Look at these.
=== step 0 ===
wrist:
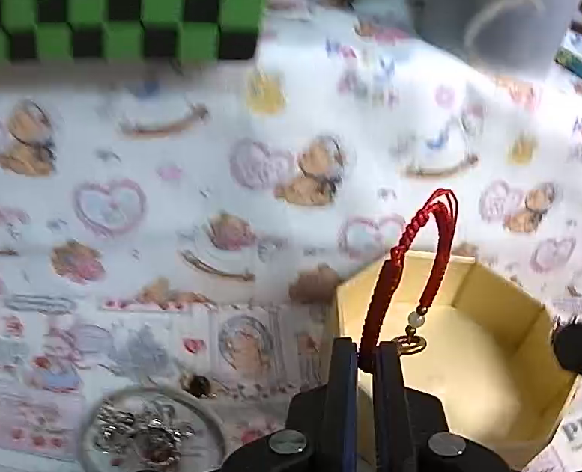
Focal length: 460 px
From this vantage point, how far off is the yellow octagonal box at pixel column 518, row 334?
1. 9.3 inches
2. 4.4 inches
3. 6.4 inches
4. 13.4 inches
1.
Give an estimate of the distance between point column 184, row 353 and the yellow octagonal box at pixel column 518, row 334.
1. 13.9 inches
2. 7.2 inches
2.
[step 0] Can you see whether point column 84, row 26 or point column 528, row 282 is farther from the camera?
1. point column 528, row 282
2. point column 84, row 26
1.
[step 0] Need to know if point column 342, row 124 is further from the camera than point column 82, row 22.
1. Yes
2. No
1.
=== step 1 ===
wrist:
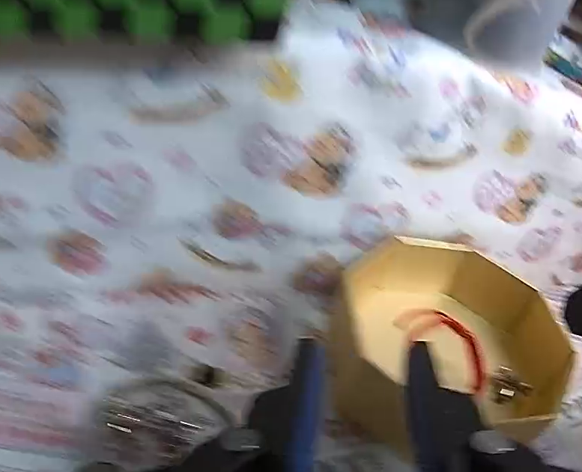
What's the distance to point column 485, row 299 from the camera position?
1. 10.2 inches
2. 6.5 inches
1.
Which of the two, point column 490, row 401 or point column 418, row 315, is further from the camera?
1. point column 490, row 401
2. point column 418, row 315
2.
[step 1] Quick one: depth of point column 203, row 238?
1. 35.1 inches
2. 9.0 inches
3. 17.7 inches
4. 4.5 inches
2.
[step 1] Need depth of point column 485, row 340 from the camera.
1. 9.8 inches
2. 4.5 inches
1.
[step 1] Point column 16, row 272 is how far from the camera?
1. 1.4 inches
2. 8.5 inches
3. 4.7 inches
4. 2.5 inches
2.
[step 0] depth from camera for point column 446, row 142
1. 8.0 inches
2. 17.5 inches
1.
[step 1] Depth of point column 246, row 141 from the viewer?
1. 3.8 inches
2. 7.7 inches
2.
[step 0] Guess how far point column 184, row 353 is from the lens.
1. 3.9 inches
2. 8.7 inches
2.
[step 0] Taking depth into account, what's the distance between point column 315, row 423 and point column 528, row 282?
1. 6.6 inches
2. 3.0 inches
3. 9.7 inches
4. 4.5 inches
3.
